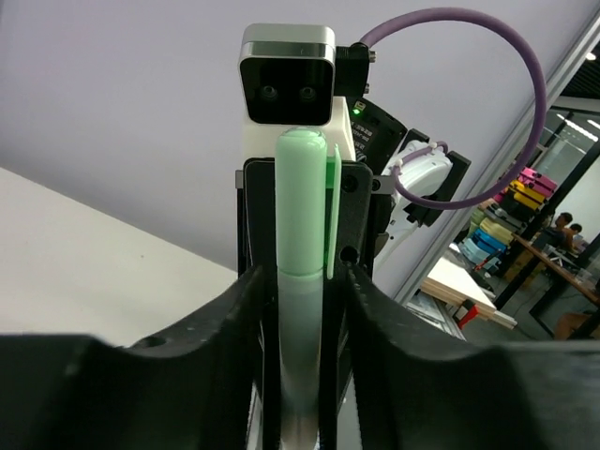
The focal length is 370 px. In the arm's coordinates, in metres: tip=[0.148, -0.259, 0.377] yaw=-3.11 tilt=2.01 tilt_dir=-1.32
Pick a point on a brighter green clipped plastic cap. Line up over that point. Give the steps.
Brighter green clipped plastic cap: pixel (300, 197)
Spot straight below the gripper: below the picture
Error right in the picture ≈ -0.017 m
Error up in the picture ≈ -0.032 m (measured in the arm's xy plane; from this camera angle, the point appears above the landing spot)
Picture right, in the arm's axes = (cos(yaw), sin(yaw)) = (cos(-3.11), sin(-3.11)) = (-1.000, -0.032)
Picture up, in the arm's axes = (-sin(yaw), cos(yaw)) = (0.032, -1.000)
Move = error right × picture right + error up × picture up = -0.017 × (-1.000, -0.032) + (-0.032) × (0.032, -1.000) = (0.016, 0.033) m
Goal = tip + move = (0.148, -0.259) + (0.016, 0.033) = (0.164, -0.226) m
Length of the move = √(0.016² + 0.033²) = 0.037 m
Lined up already (within 0.02 m)? 0.037 ≥ 0.02, so no
